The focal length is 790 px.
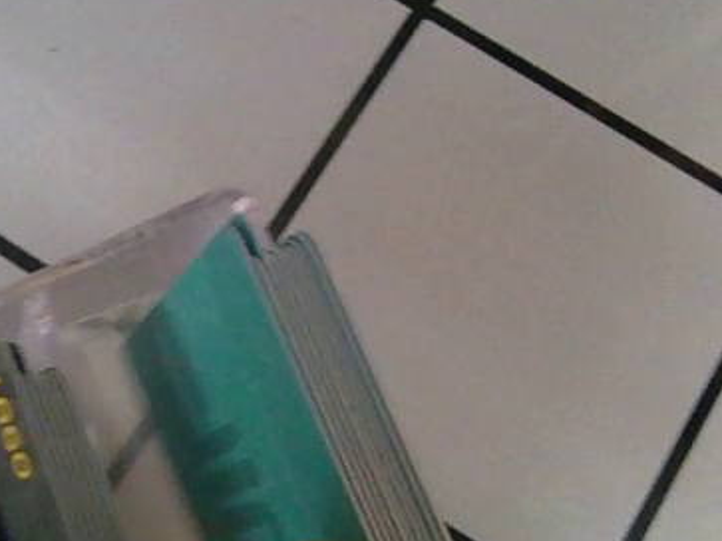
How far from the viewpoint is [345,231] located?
17.6 cm

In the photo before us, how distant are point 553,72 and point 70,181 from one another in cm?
11.4

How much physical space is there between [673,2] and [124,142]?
5.28 inches

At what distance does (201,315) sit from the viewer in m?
0.10

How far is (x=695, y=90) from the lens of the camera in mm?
194

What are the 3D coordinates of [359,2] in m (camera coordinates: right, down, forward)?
(-0.001, -0.063, 0.188)

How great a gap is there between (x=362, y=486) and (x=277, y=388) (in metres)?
0.01

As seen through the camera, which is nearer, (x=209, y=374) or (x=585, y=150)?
(x=209, y=374)

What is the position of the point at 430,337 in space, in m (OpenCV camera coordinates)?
(0.015, 0.015, 0.174)

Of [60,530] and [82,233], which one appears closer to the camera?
[60,530]

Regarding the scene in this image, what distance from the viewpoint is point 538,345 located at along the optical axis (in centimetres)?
17.7

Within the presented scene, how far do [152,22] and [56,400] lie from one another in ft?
0.35

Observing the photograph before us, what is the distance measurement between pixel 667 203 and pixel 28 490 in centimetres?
14.9

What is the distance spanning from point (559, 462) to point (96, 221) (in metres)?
0.11

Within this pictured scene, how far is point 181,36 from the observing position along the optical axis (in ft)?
0.59

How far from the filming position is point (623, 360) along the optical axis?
178mm

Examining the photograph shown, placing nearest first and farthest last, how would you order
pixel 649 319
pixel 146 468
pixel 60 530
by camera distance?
pixel 60 530, pixel 146 468, pixel 649 319

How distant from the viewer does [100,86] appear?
17.6 centimetres

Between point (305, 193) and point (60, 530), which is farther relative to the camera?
point (305, 193)

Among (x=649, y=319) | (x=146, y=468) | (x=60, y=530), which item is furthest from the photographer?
(x=649, y=319)

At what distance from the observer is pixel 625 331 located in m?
0.18

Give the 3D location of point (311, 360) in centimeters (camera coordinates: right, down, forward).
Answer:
(-0.6, 1.1, 9.2)

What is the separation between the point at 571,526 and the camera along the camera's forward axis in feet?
0.56
